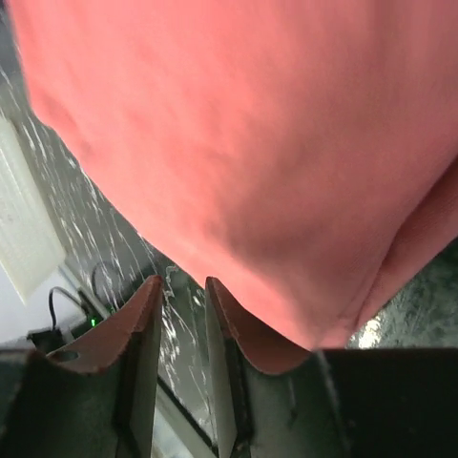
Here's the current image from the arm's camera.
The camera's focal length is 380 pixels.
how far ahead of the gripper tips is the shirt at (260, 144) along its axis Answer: About 1.1 centimetres.
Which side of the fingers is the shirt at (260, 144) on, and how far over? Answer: 2.4 centimetres to the right.
